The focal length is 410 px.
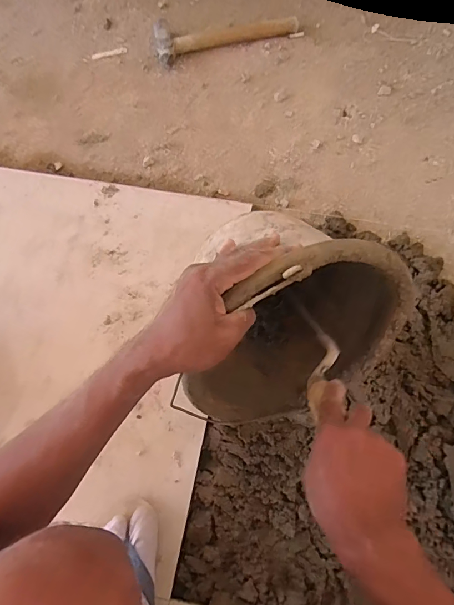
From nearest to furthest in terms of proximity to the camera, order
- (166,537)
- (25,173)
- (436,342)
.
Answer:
(166,537)
(436,342)
(25,173)

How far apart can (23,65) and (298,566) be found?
41.97 inches

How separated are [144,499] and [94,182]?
533 millimetres

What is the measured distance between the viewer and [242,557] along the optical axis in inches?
21.97

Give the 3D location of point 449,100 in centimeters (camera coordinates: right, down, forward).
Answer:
(43.1, -39.1, 79.9)

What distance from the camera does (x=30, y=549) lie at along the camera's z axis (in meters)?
0.198

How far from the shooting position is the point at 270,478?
59.2cm

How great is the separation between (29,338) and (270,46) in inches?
29.80

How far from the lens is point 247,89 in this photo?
0.841 m

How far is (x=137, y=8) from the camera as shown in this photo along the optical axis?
3.031 ft

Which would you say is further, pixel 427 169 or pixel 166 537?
pixel 427 169

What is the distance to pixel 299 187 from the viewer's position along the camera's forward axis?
761 millimetres

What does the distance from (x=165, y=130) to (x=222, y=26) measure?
0.918 feet

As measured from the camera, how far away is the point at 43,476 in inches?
12.25

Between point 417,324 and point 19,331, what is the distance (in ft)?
2.088

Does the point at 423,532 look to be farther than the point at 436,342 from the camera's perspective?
No

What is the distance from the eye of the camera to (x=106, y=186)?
74.3 cm

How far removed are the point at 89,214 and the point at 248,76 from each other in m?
0.443

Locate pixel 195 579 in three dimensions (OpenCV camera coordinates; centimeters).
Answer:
(-4.3, 37.0, 55.1)

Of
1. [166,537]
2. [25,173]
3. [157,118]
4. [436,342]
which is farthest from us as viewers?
[157,118]

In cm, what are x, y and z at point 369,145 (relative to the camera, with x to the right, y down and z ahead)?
(26.8, -29.7, 77.6)

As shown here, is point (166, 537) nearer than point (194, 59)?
Yes

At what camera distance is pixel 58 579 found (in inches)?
7.25
